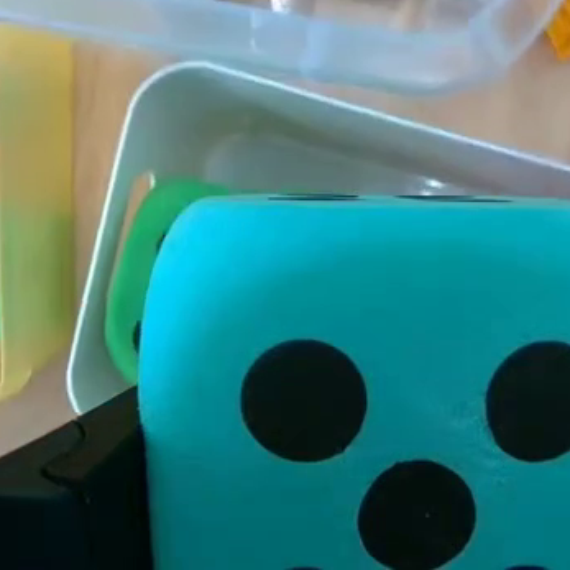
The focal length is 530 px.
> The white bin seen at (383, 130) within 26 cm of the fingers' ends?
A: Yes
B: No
A
